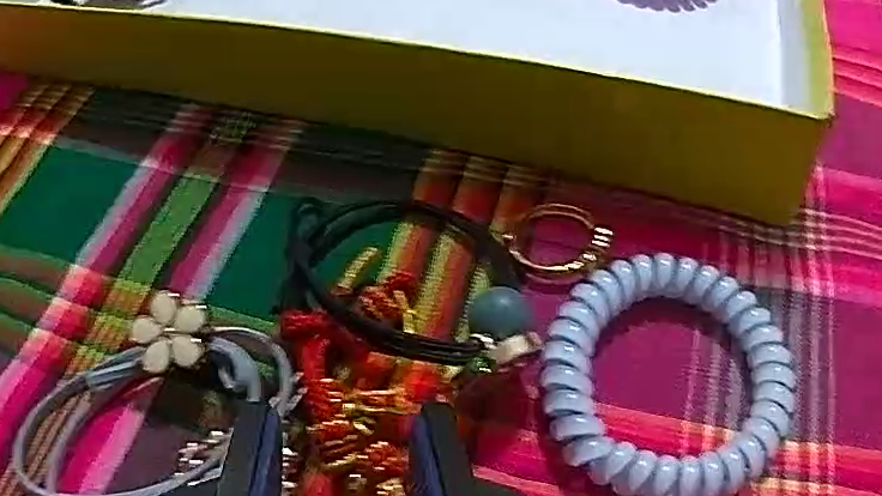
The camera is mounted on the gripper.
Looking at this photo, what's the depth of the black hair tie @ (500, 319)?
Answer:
13.8 cm
